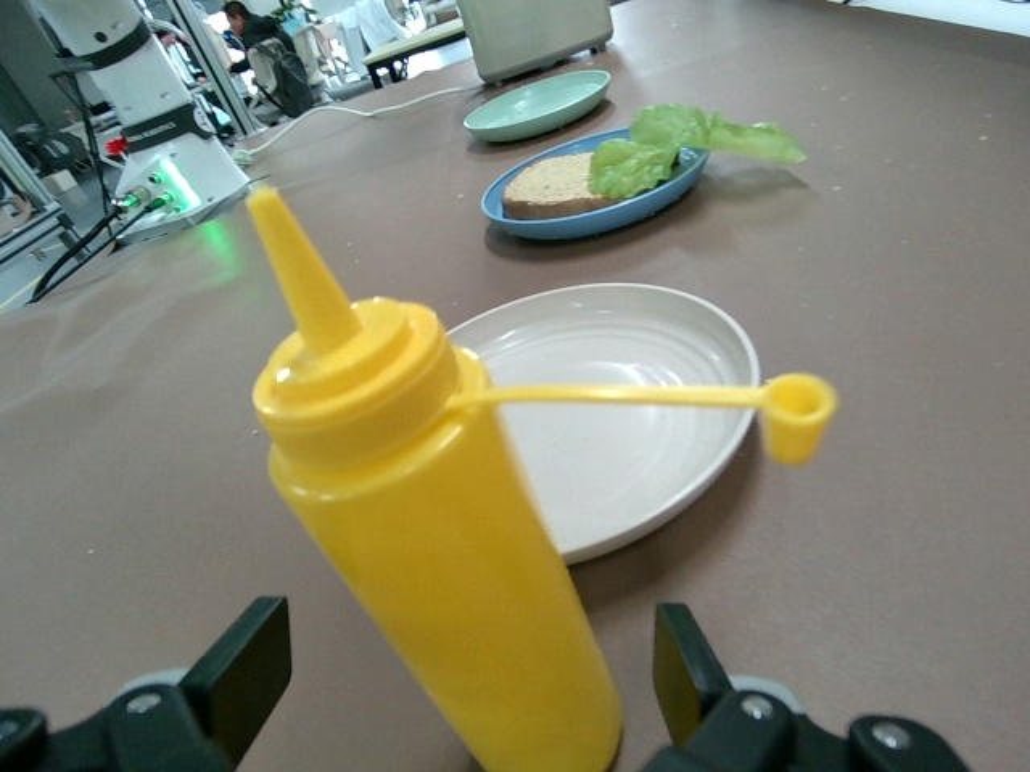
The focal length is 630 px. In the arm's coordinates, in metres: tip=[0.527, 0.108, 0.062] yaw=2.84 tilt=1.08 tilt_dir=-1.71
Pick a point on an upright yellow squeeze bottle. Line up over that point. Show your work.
Upright yellow squeeze bottle: at (435, 531)
Where the gripper would land: (478, 615)
Gap right in the image ~ 0.013 m (measured in the arm's xy plane; from this camera angle, the point appears left of the landing spot)
Gap up in the image ~ -0.022 m (measured in the arm's xy plane; from this camera angle, the point appears above the landing spot)
Image right, in the arm's axes = (cos(yaw), sin(yaw)) = (cos(2.84), sin(2.84)) = (-0.955, 0.297)
Image up, in the arm's axes = (-sin(yaw), cos(yaw)) = (-0.297, -0.955)
Move = gap right * image right + gap up * image up = 0.013 * (-0.955, 0.297) + (-0.022) * (-0.297, -0.955) = (-0.006, 0.025) m
New position = tip + move = (0.527, 0.108) + (-0.006, 0.025) = (0.521, 0.133) m
Length of the move = sqrt((-0.006)**2 + 0.025**2) = 0.026 m
Already lined up (within 0.02 m)? 0.026 >= 0.02, so no
